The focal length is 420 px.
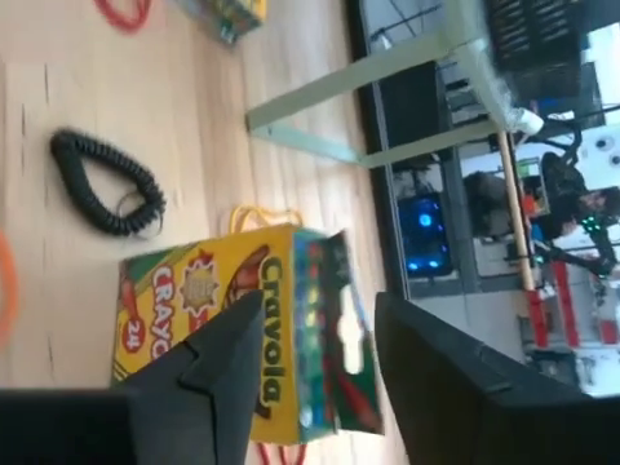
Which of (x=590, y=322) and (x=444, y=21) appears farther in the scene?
(x=590, y=322)

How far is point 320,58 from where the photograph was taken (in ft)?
1.397

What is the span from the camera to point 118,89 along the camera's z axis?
0.206m

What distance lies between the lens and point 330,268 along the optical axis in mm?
155

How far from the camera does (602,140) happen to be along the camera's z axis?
316.8 centimetres

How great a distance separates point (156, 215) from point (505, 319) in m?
3.928

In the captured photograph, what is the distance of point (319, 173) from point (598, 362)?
151.16 inches

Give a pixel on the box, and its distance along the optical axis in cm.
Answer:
(309,339), 14.2 cm

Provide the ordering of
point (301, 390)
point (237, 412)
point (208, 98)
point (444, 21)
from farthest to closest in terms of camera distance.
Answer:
point (208, 98) > point (444, 21) > point (301, 390) > point (237, 412)

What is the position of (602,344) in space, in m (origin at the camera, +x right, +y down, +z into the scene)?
(2.260, 0.867, 3.328)

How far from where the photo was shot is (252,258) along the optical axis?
6.00 inches

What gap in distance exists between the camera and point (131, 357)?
0.174 m

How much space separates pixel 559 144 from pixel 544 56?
2828mm

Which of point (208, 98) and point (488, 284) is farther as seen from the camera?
point (488, 284)

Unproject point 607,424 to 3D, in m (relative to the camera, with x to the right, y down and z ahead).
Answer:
(0.027, 0.018, 0.040)

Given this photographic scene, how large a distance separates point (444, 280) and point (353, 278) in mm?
2524

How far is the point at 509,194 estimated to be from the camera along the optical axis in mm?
2493

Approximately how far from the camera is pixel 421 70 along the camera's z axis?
2375 millimetres
